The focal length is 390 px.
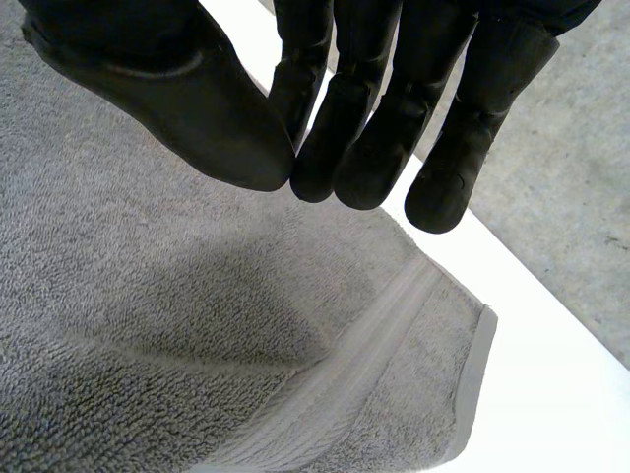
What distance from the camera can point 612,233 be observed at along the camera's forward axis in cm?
51.7

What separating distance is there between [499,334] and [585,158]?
27.7 centimetres

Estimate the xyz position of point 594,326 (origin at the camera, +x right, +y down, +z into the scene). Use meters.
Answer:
(0.409, 0.135, 0.555)

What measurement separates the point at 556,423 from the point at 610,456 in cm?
7.1

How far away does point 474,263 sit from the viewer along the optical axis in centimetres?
50.9

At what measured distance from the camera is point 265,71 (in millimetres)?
551

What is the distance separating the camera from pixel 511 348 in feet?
1.410

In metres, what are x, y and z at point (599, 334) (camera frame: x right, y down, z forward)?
(0.415, 0.146, 0.553)

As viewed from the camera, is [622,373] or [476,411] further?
[622,373]

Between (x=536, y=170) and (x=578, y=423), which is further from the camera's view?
(x=536, y=170)

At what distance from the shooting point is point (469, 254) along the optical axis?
51.7 cm

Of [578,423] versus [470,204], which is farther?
[470,204]

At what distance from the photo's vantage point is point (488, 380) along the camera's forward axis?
37.1cm

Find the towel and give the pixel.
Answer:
(149,345)

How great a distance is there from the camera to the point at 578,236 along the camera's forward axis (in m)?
0.541

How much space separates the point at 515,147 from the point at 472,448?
421 millimetres

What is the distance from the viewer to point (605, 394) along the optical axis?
472 millimetres

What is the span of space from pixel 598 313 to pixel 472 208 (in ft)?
0.749
